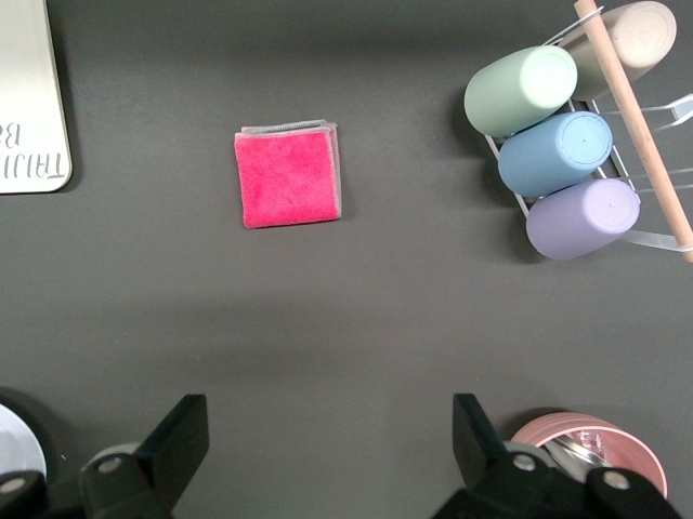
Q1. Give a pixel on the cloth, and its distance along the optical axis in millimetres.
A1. [288, 174], 506 mm

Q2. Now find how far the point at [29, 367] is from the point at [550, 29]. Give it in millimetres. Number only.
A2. 799

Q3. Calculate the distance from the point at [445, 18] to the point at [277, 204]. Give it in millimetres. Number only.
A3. 296

